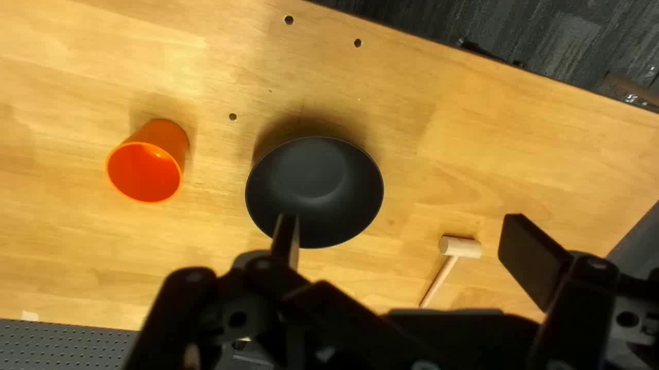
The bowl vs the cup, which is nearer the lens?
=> cup
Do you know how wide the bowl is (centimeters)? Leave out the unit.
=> 17.0
